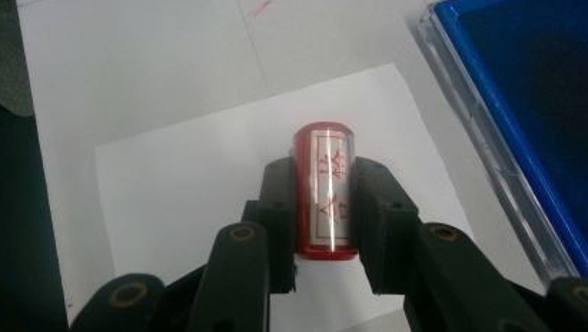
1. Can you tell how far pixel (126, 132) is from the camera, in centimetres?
That's 14.2 cm.
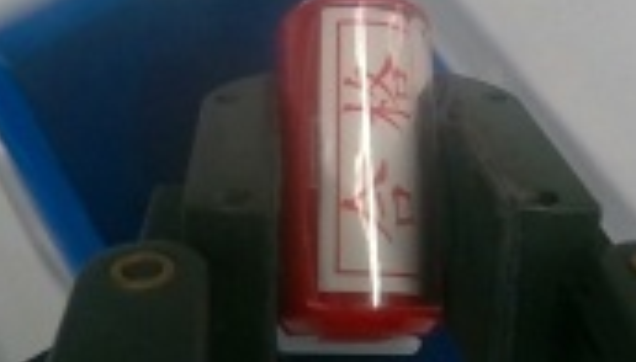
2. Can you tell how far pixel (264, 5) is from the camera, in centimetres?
That's 16.4 cm.
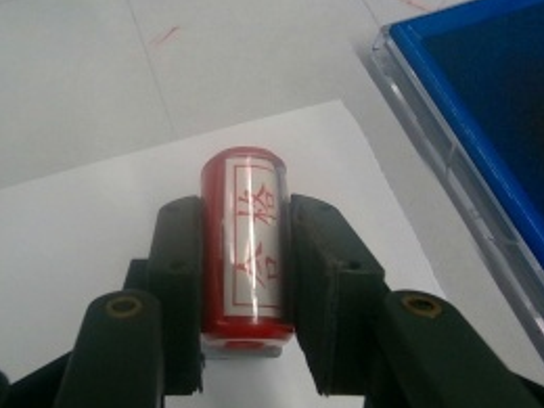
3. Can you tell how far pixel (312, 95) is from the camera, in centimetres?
That's 17.3 cm.
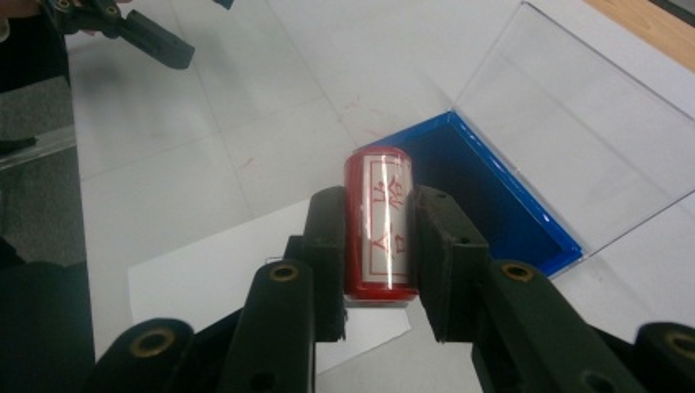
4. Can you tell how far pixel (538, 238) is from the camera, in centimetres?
That's 21.4 cm.
